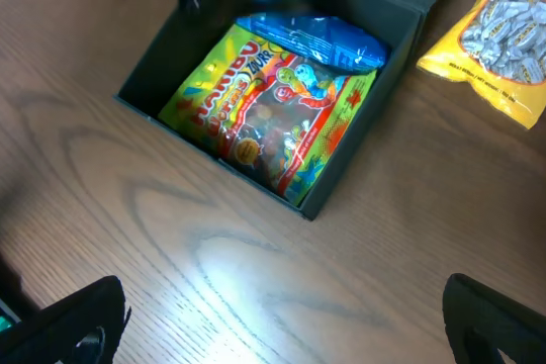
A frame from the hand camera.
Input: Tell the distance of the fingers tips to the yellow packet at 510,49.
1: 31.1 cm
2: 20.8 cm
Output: 1: 31.1 cm
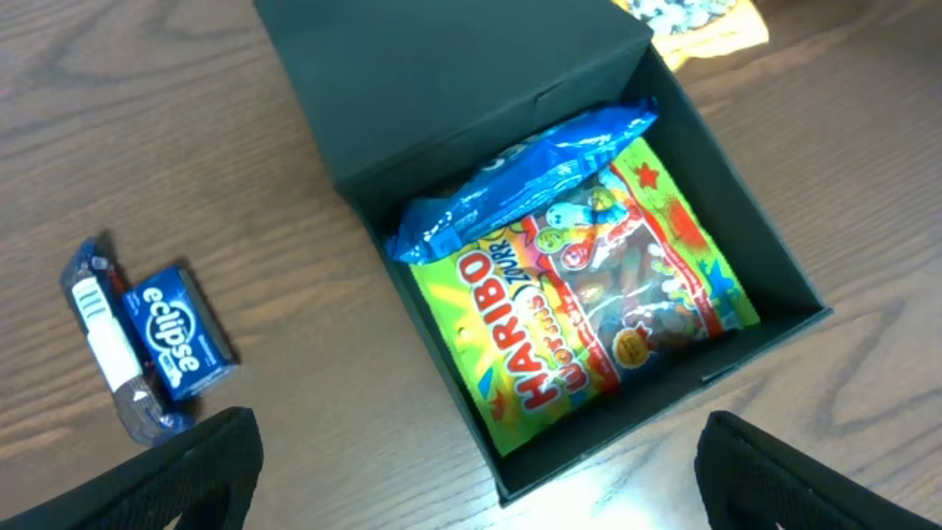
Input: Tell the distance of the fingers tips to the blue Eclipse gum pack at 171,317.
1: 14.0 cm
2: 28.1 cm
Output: 2: 28.1 cm
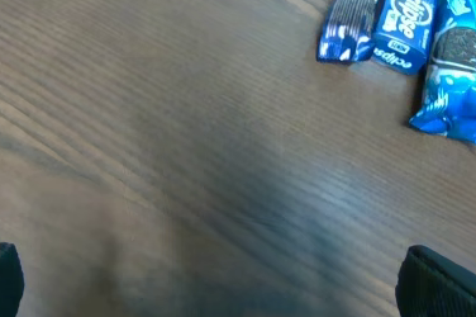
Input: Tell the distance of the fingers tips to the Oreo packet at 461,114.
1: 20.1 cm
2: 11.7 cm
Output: 1: 20.1 cm
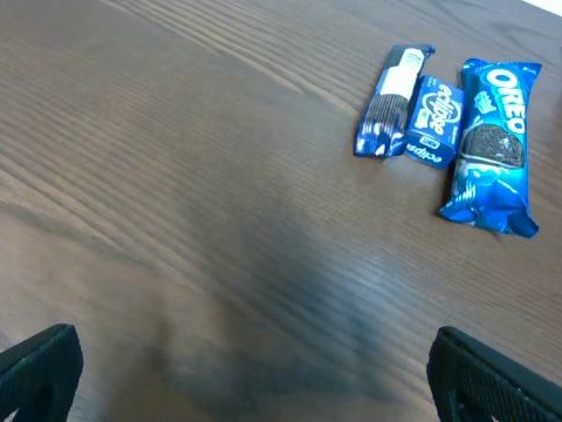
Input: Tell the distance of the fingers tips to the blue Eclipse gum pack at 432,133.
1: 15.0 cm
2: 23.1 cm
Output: 2: 23.1 cm
